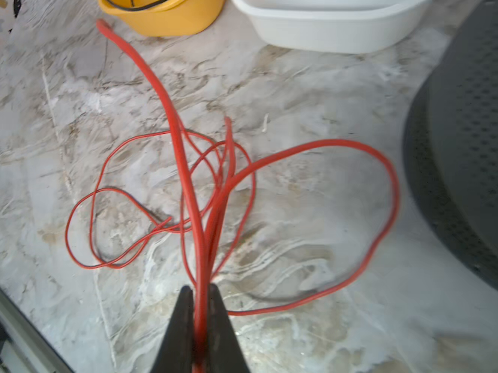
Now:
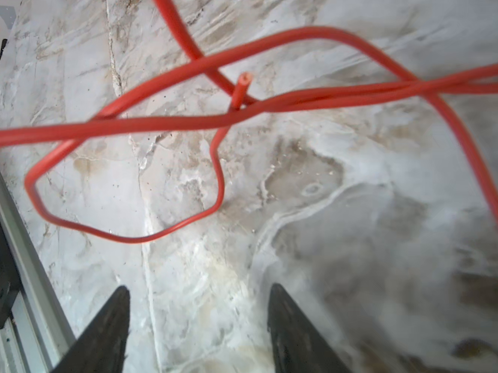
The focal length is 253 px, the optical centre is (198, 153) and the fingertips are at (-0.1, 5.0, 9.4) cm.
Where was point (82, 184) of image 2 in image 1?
[50, 250]
